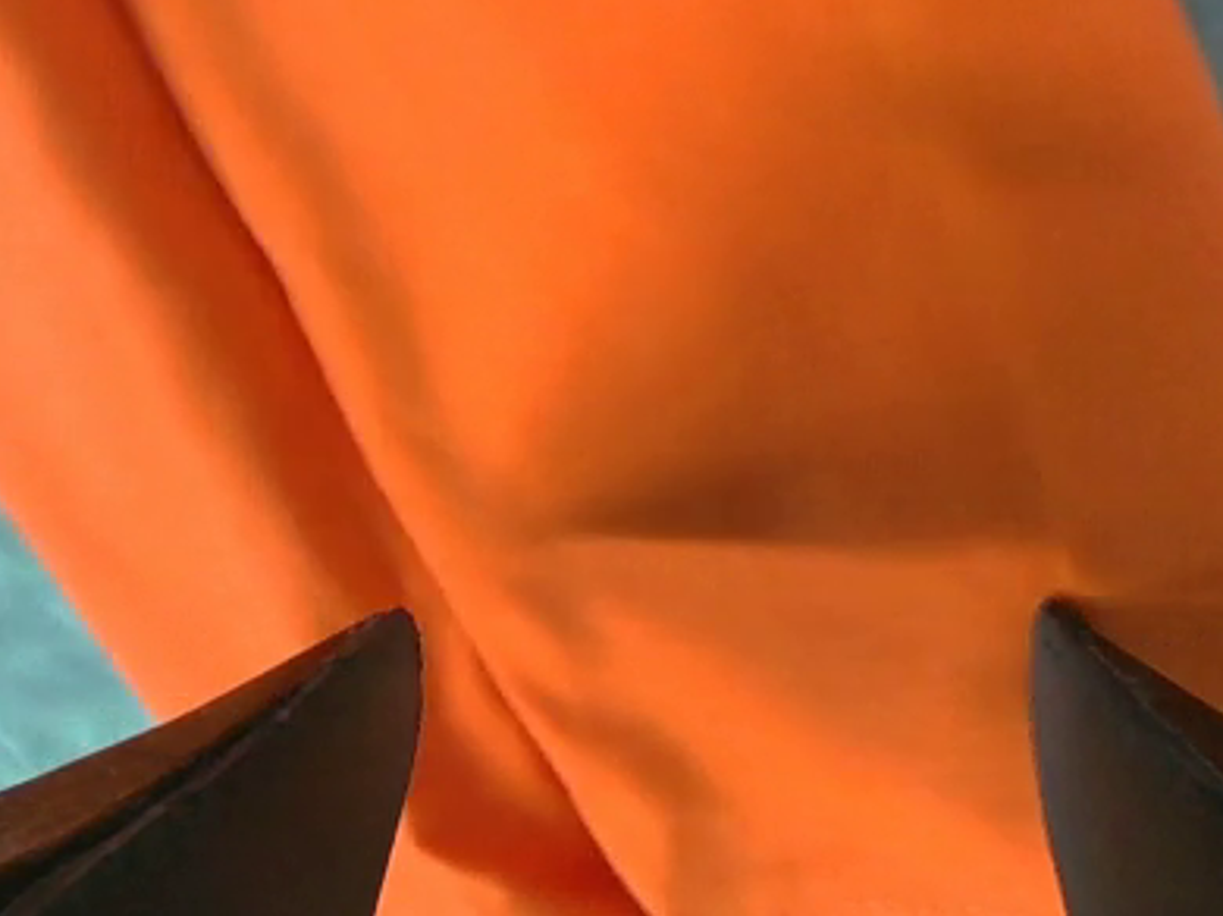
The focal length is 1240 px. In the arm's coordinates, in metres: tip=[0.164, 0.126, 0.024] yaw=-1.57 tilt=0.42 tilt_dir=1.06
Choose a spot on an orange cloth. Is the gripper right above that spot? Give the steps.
Orange cloth: at (631, 211)
Spot straight below the gripper: (743, 605)
Offset right in the image ≈ -0.013 m
Offset up in the image ≈ 0.050 m
Image right, in the arm's axes = (cos(yaw), sin(yaw)) = (cos(-1.57), sin(-1.57)) = (0.001, -1.000)
Image up, in the arm's axes = (-sin(yaw), cos(yaw)) = (1.000, 0.001)
Move = offset right × image right + offset up × image up = -0.013 × (0.001, -1.000) + 0.050 × (1.000, 0.001) = (0.050, 0.013) m
Target = tip + move = (0.164, 0.126) + (0.050, 0.013) = (0.214, 0.139) m
Distance to move = √(0.050² + 0.013²) = 0.052 m
Lined up (within 0.02 m)? 0.052 ≥ 0.02, so no
